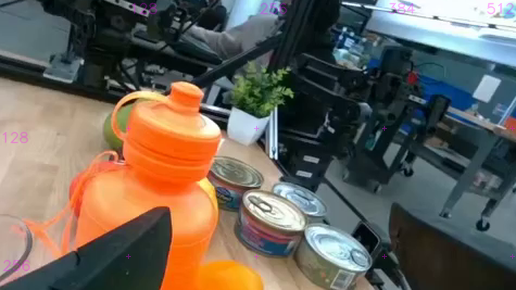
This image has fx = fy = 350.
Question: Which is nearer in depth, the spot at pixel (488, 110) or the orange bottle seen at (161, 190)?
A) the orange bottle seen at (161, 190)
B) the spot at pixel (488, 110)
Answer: A) the orange bottle seen at (161, 190)

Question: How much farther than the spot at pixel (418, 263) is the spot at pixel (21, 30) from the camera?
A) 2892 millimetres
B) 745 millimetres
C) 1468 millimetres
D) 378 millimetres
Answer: A) 2892 millimetres

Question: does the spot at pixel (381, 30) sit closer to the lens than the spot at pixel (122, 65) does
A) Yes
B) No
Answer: B) No

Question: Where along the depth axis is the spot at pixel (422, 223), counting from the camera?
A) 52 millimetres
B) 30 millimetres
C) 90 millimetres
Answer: C) 90 millimetres

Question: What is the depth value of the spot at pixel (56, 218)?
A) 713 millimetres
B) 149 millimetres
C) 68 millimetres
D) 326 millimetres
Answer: D) 326 millimetres

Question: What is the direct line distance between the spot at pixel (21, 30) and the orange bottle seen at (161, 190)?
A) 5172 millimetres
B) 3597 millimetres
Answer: B) 3597 millimetres

